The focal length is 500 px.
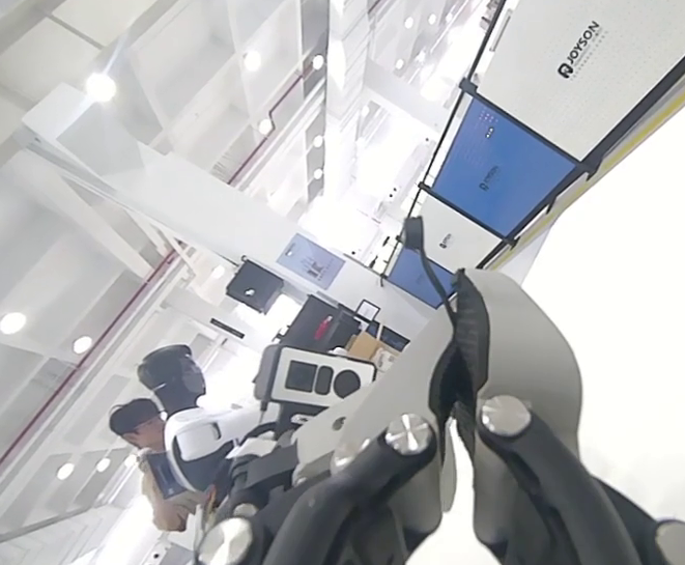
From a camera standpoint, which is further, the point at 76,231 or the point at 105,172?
the point at 76,231

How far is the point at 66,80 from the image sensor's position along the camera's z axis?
646.5cm

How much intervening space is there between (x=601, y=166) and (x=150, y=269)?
23.723 ft

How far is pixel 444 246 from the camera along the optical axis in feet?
15.777

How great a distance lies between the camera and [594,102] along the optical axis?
2.566 metres

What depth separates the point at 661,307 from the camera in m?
0.286

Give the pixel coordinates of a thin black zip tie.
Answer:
(417,244)

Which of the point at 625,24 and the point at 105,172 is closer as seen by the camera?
the point at 625,24

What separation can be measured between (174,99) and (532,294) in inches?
300.63

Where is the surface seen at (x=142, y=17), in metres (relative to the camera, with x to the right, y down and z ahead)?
(-2.161, -3.106, 6.491)

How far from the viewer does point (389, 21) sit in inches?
305.84

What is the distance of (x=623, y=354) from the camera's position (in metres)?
0.303

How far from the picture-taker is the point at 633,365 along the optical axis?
0.283 m

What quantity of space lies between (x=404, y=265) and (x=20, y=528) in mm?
7110

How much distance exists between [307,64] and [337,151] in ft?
5.105

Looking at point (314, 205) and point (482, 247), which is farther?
point (314, 205)

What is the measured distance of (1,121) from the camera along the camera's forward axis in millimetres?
6379

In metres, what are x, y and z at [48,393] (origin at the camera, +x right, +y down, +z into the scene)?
(-4.175, 1.708, 8.291)
